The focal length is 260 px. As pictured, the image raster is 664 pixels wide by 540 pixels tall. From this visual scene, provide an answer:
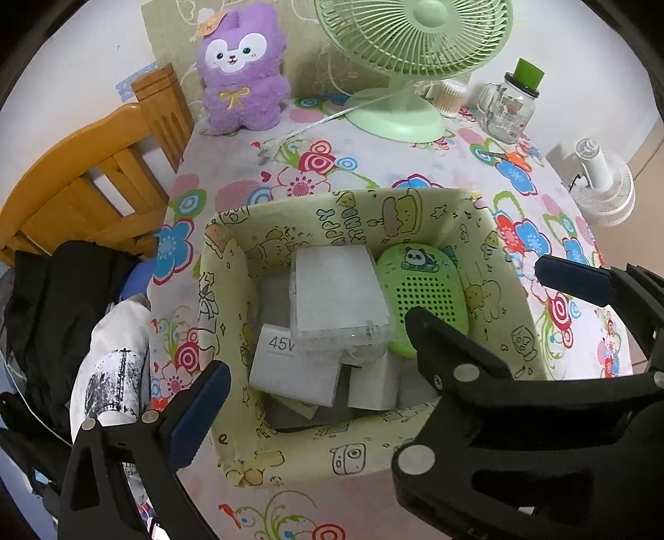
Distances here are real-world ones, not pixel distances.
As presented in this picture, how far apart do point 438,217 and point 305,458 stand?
0.599 feet

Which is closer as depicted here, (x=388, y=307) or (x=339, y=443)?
(x=339, y=443)

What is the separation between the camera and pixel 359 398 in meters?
0.164

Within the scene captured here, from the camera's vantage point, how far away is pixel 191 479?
0.161 metres

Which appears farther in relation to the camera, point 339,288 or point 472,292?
point 472,292

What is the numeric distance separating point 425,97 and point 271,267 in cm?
46.8

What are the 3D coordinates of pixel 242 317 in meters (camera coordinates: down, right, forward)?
(0.019, -0.064, 0.170)

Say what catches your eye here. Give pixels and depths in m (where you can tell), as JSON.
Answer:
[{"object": "green lid", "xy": [529, 73]}, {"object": "perforated grille", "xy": [427, 291], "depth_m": 0.186}, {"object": "green desk fan", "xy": [398, 112], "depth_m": 0.323}, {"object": "yellow-green cartoon-print fabric basket", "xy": [332, 453], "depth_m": 0.107}, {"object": "translucent white plastic box", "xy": [336, 291], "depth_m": 0.153}, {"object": "purple plush toy", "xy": [240, 75]}]

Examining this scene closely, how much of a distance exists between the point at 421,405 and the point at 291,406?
9.4cm

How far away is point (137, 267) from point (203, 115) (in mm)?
452

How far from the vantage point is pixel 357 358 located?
0.532 ft

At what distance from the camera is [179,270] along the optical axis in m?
0.238

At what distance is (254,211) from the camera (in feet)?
0.482

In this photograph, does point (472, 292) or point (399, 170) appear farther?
point (399, 170)

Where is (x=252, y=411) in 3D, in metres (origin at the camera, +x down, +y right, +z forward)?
(0.078, -0.053, 0.145)

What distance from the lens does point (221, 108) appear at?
27.7cm

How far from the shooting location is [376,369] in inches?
6.59

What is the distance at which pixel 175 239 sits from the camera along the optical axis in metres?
0.252
